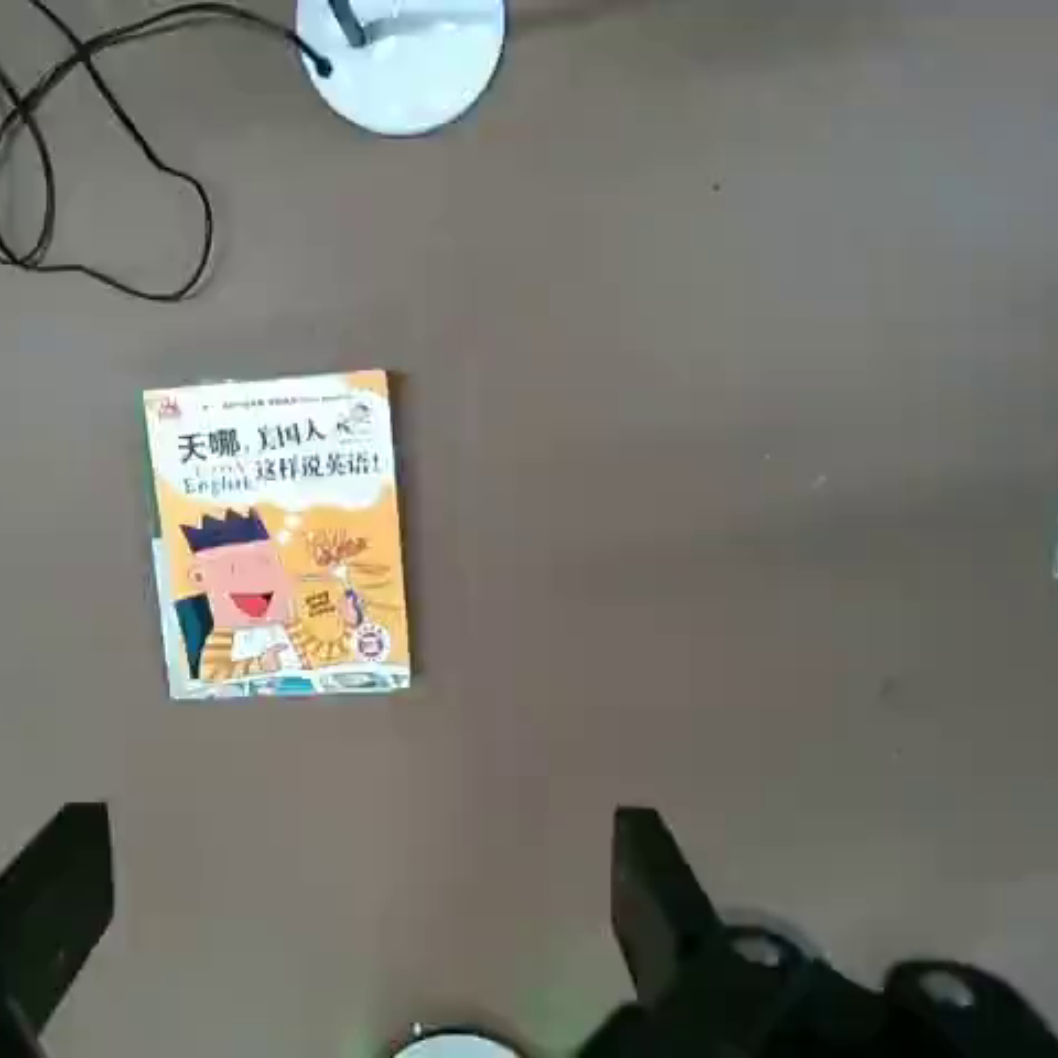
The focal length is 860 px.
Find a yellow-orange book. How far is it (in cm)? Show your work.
Pixel: (278, 549)
Opposite edges: (264, 383), (288, 693)
Apparent span = √((288 − 264)² + (693 − 383)²) = 311 px
Actual span ≈ 23.5 cm
Depth = focal length × actual span / apparent span = 860 × 23.5 / 311 = 65.0 cm
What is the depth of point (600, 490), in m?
0.642
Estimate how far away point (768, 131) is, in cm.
58.9
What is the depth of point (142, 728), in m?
0.692
